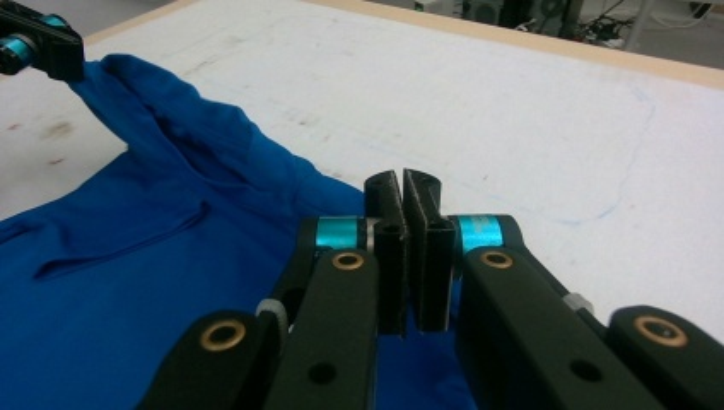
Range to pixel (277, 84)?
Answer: I'd estimate 36.2 centimetres.
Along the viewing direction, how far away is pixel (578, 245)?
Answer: Estimated at 20.7 centimetres.
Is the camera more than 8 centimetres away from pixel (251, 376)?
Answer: No.
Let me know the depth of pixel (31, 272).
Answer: Approximately 22.3 centimetres.
